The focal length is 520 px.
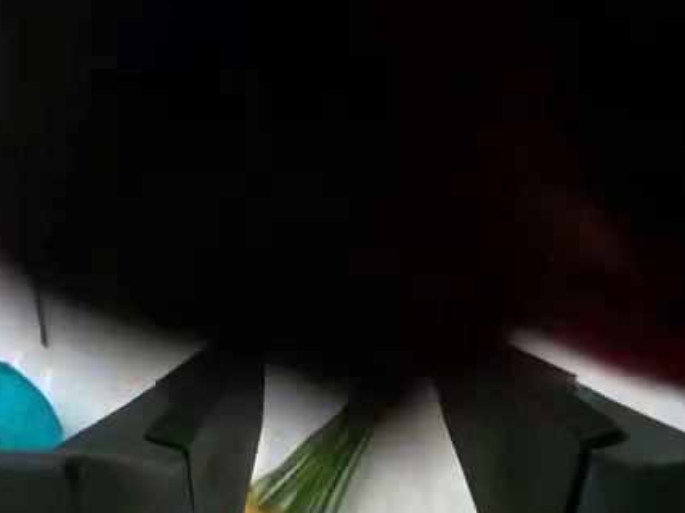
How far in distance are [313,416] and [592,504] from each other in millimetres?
312

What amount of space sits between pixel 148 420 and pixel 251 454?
0.102 feet

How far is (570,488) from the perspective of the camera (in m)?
0.063

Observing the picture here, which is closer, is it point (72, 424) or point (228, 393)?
point (228, 393)

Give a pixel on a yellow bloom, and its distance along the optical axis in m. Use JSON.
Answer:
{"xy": [305, 480], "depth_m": 0.321}

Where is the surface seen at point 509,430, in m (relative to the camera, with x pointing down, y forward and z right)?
(0.025, 0.077, 0.024)

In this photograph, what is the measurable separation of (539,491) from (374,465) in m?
0.283

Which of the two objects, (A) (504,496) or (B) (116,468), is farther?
(A) (504,496)

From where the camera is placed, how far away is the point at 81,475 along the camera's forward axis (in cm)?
3.7

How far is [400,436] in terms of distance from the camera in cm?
34.2

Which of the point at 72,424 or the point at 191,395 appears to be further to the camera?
the point at 72,424

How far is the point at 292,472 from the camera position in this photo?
33.0 centimetres

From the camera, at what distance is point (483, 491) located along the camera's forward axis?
0.311 ft

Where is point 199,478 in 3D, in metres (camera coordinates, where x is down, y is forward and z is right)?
(0.027, 0.063, -0.018)

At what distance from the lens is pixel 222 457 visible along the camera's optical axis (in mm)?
72

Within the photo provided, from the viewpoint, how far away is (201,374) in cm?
7.8

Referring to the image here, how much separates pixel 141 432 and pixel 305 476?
288 mm

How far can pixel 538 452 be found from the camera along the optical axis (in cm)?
7.0
